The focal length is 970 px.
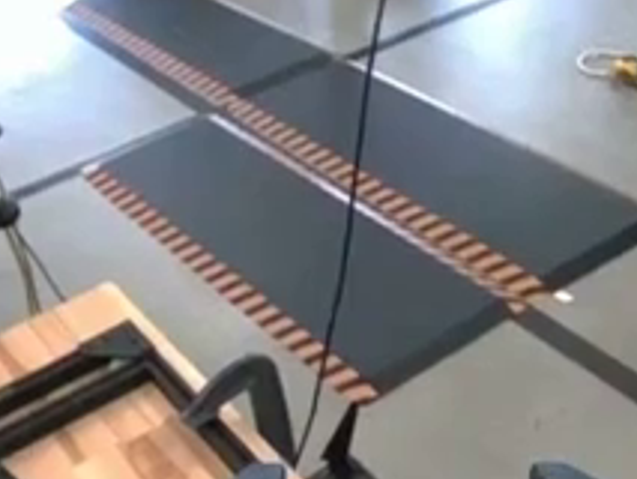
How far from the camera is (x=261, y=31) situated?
12.968 feet

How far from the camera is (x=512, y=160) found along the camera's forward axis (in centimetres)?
294.9

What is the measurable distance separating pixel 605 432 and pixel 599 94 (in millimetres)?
1537

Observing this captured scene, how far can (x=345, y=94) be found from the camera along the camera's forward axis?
3.431 m

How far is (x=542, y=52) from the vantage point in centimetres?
353.0

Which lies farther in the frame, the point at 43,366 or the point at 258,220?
the point at 258,220

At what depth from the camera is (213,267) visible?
8.731 feet

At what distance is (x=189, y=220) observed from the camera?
2862 mm

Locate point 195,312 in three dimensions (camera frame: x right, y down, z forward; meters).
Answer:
(-0.315, 0.191, 2.504)

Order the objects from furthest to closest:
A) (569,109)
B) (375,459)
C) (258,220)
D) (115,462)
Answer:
(569,109)
(258,220)
(375,459)
(115,462)

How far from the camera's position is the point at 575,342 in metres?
2.240

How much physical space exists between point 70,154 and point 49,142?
0.145 m

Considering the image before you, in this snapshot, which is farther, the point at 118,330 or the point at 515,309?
the point at 515,309

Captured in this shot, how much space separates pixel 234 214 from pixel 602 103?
48.97 inches

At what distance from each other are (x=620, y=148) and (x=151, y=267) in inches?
55.92

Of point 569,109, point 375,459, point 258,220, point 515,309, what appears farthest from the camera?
point 569,109

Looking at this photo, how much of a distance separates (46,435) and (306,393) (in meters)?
1.326

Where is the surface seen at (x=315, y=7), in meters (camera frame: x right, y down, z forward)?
(-0.012, -0.938, 4.095)

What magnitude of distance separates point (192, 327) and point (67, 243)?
0.604 m

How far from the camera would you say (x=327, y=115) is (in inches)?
130.64

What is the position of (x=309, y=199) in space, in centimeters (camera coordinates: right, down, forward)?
(-2.6, -11.3, 288.3)

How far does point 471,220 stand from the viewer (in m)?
2.703

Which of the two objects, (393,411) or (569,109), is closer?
(393,411)
